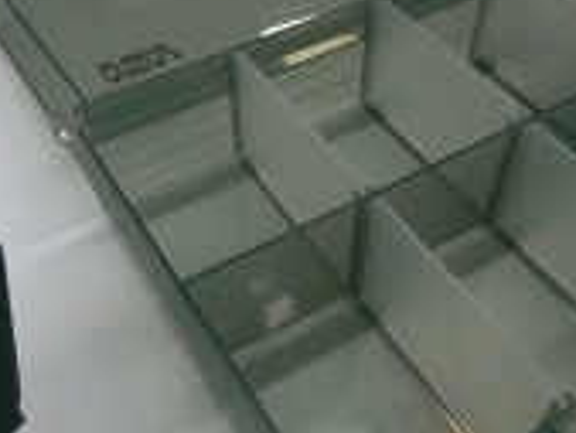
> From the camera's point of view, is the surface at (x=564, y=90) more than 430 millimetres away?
no
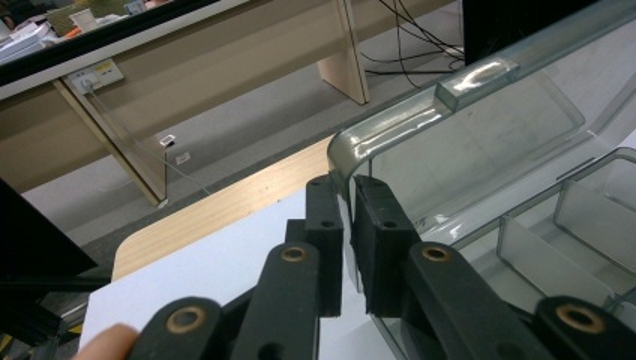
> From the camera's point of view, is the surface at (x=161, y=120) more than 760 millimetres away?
yes
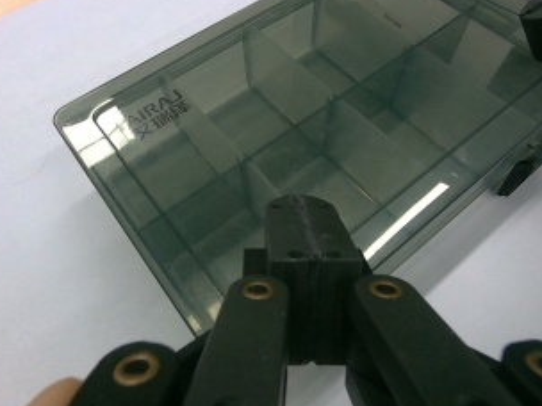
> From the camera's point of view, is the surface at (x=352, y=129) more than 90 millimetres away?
yes
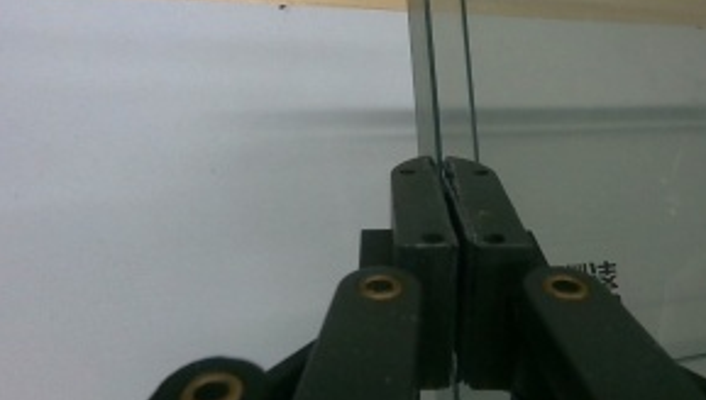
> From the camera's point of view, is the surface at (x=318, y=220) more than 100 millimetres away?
yes
